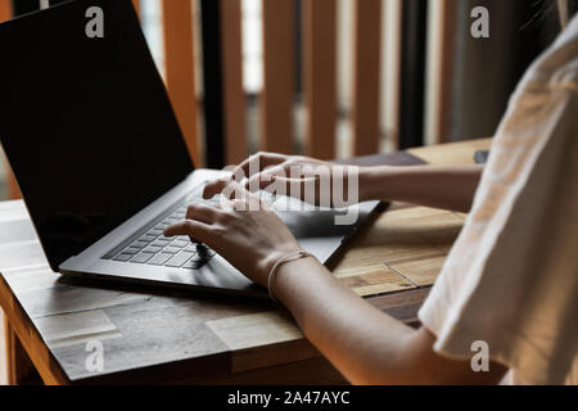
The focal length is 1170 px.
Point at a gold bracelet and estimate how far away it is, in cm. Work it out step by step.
Pixel: (279, 263)
Edges: (267, 289), (299, 251)
Size in pixels = √((299 - 267)² + (289 - 251)²) = 50 px
Actual size ≈ 5.5 cm
Distance = focal length × actual size / size in pixels = 1170 × 5.5 / 50 = 128.7 cm
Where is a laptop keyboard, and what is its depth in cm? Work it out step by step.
Pixel: (171, 245)
Edges: (104, 258), (275, 198)
Size in pixels = √((275 - 104)² + (258 - 198)²) = 181 px
Actual size ≈ 21.2 cm
Distance = focal length × actual size / size in pixels = 1170 × 21.2 / 181 = 137.0 cm
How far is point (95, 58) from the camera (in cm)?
146.2
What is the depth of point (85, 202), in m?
1.396
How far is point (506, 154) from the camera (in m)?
1.032
